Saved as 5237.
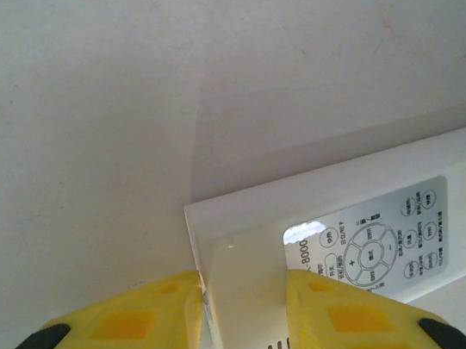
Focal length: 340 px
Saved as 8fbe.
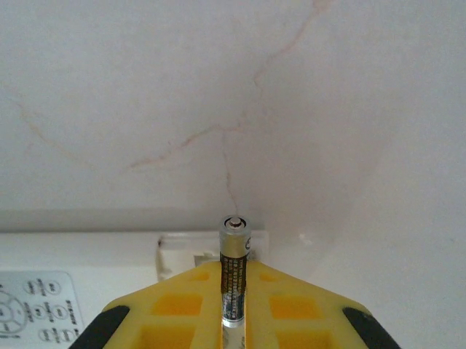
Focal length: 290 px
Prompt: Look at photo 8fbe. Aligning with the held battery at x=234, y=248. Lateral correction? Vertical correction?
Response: Left by 0 mm, up by 15 mm

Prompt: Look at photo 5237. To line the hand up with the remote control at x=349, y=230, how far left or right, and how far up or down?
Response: Right by 30 mm, up by 12 mm

